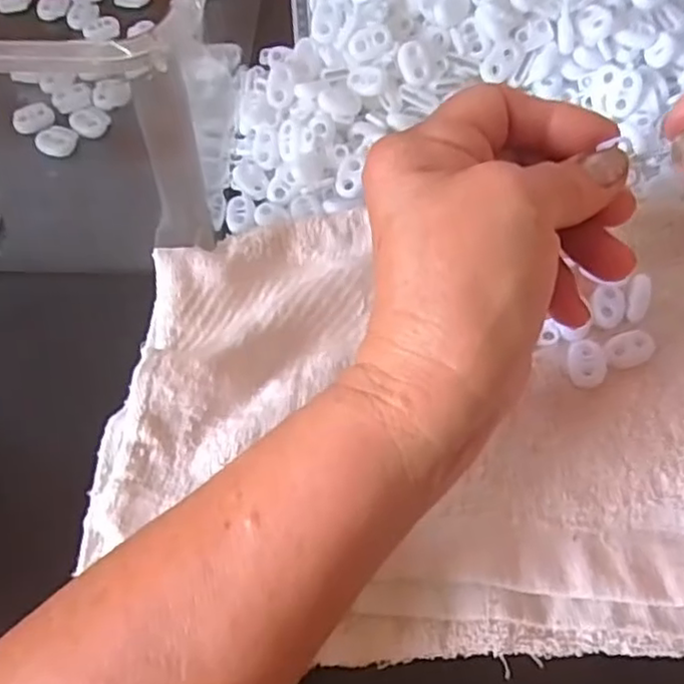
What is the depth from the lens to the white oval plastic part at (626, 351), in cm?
29.0
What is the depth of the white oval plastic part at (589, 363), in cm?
29.0
